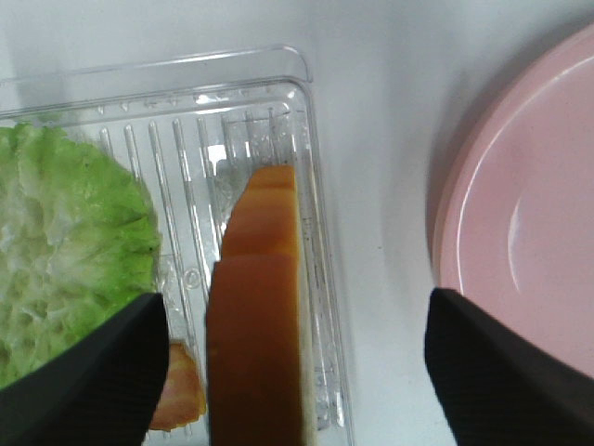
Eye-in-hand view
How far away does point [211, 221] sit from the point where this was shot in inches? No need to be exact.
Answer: approx. 9 inches
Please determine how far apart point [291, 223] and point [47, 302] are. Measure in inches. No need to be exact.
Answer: approx. 5 inches
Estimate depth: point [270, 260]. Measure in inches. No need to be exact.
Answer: approx. 4 inches
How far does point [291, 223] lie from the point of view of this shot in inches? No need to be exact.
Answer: approx. 5 inches
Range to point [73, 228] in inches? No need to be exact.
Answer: approx. 8 inches
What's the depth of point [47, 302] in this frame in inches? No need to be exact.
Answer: approx. 8 inches
